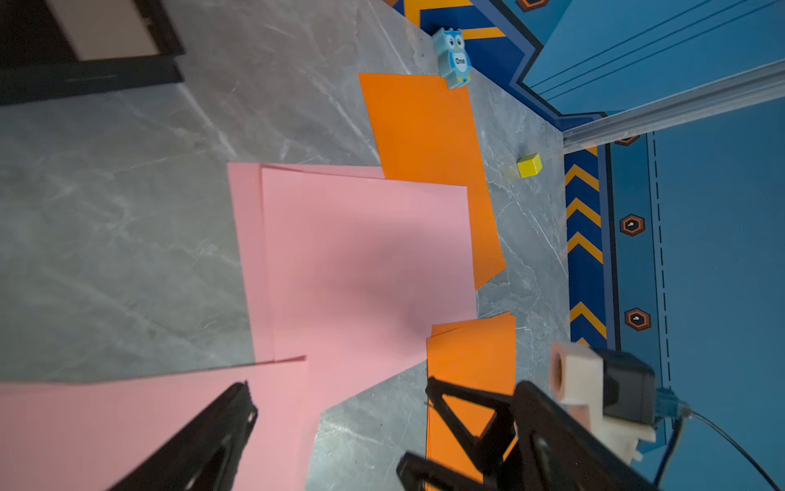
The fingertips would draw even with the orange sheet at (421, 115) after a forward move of thirty-three centimetres.
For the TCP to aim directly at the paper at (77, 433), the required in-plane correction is eighteen centimetres to the left and eight centimetres down.
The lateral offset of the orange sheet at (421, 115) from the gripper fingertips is five centimetres to the right.
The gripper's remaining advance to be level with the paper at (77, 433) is four centimetres.
